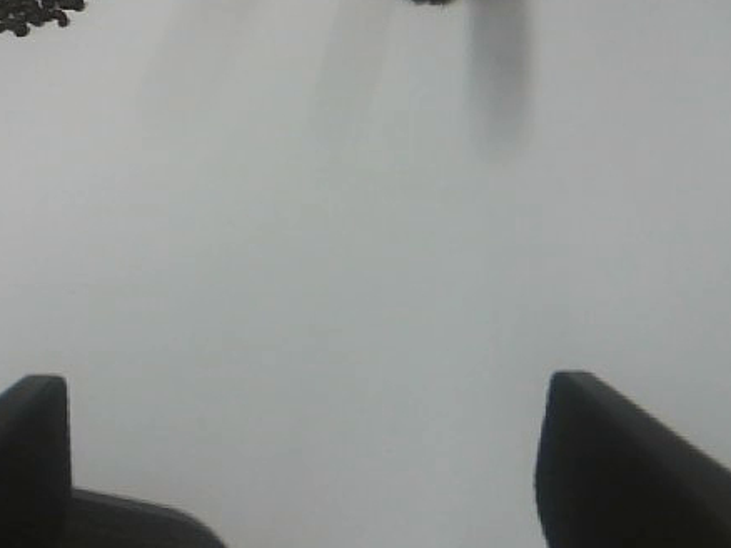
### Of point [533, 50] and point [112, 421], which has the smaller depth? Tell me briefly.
Of point [533, 50] and point [112, 421], nearest the camera position is point [112, 421].

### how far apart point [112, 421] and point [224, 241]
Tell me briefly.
Point [112, 421] and point [224, 241] are 99 millimeters apart.

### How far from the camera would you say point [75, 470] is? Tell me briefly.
From where the picture was taken, point [75, 470] is about 344 millimeters away.

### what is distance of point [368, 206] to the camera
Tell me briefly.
The range from the camera to point [368, 206] is 408 millimeters.

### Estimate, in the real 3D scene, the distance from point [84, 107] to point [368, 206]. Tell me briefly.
The distance separating point [84, 107] and point [368, 206] is roughly 173 millimeters.

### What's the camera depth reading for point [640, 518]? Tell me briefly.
Seen from the camera, point [640, 518] lies at a depth of 95 millimeters.

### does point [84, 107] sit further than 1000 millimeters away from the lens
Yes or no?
No.

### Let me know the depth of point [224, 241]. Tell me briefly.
The z-distance from the camera to point [224, 241] is 400 millimeters.

